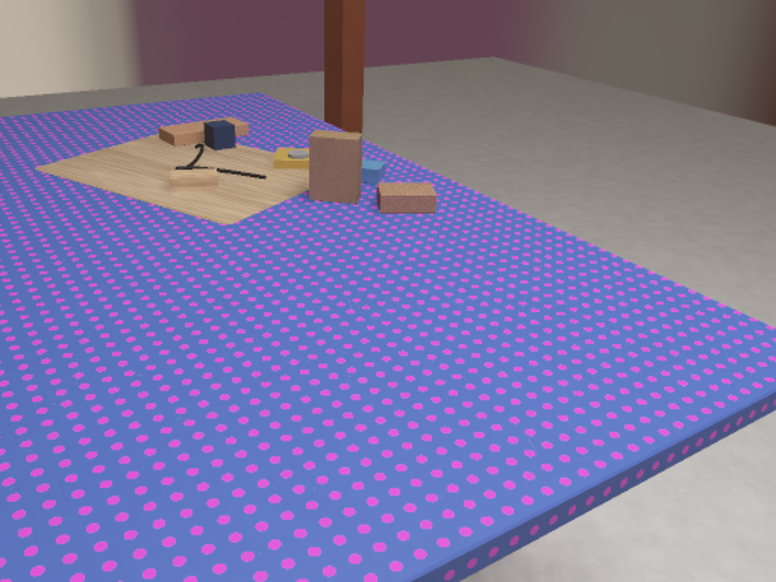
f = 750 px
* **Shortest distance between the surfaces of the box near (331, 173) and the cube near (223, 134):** 276 millimeters
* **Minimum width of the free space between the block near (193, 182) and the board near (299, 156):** 109 millimeters
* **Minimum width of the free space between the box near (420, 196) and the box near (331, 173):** 26 millimeters
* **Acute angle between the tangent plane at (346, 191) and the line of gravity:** 0°
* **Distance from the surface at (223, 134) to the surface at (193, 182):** 224 millimeters
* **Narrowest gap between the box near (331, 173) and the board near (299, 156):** 114 millimeters
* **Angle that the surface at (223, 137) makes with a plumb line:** 0°
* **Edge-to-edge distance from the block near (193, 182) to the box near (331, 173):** 145 millimeters
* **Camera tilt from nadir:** 63°
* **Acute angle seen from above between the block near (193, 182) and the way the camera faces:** 75°
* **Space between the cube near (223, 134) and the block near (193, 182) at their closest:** 170 millimeters
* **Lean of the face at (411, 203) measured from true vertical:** 0°
